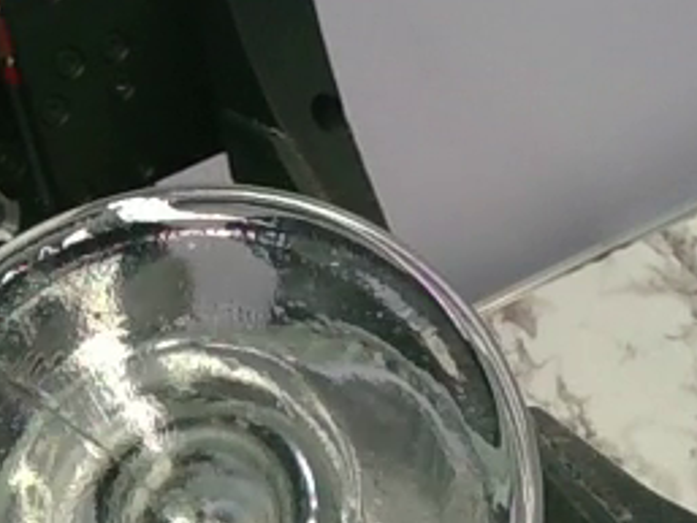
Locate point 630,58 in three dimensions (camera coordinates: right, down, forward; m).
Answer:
(0.189, -0.137, 0.730)

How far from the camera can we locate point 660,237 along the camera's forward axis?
76.5cm

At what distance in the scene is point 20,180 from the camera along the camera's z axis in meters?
0.212

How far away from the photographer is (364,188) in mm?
212

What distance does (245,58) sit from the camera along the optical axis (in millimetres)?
205

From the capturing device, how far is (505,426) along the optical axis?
0.317 feet

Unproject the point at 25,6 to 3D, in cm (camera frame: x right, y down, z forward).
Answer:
(-5.9, -4.7, 19.3)

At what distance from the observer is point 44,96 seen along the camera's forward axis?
20.0cm

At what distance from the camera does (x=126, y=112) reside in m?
0.212

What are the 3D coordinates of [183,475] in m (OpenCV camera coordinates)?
(-0.014, 0.018, 0.089)

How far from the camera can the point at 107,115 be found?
0.687 feet

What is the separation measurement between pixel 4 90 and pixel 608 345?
1.878ft

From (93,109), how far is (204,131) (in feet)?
0.087

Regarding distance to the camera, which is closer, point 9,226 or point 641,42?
point 9,226

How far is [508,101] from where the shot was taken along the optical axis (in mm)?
722

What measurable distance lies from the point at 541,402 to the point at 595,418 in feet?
0.126

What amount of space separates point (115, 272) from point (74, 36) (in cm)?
12.1

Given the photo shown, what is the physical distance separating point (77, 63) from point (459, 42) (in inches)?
19.91

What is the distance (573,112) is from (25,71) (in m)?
0.592
